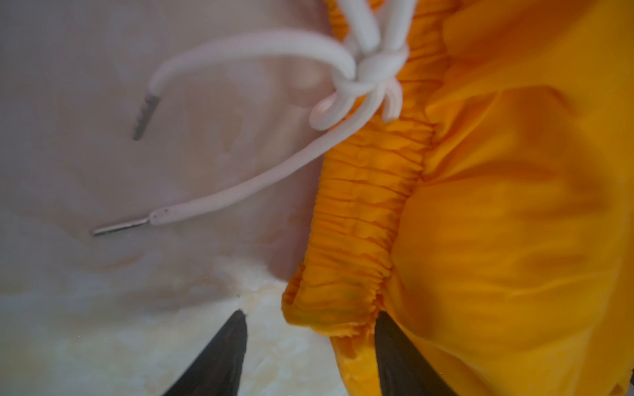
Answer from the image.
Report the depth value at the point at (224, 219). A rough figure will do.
about 94 millimetres
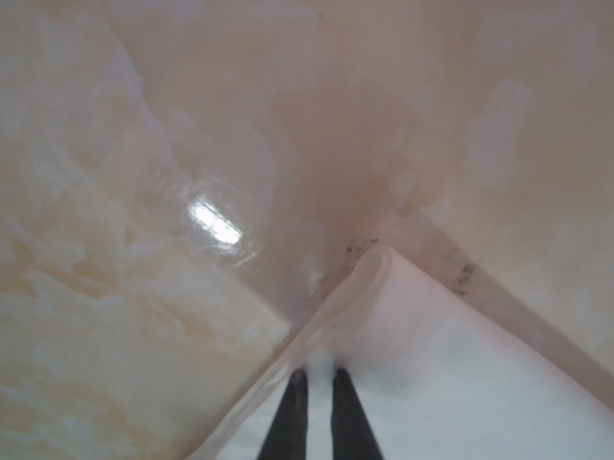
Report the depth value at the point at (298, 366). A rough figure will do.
about 105 millimetres
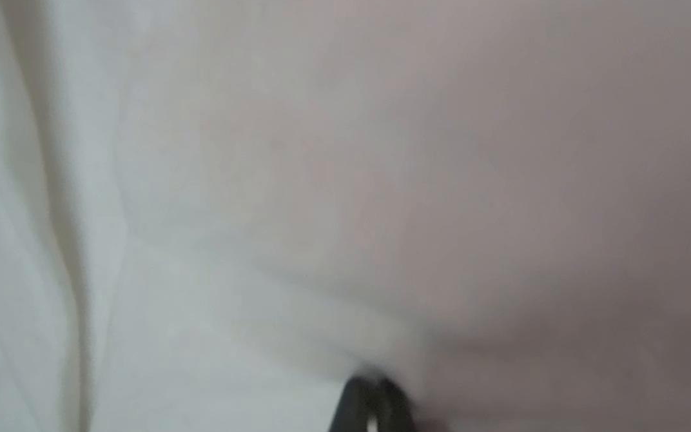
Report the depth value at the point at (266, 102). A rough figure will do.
about 71 millimetres
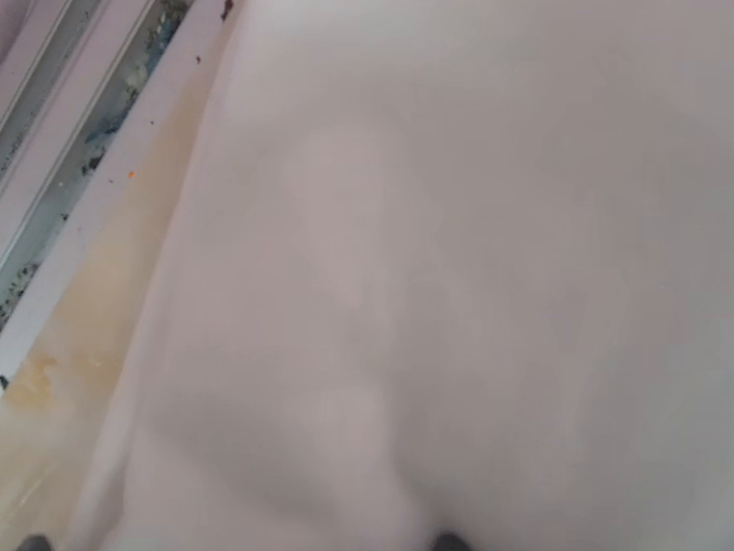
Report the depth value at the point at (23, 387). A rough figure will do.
about 106 millimetres
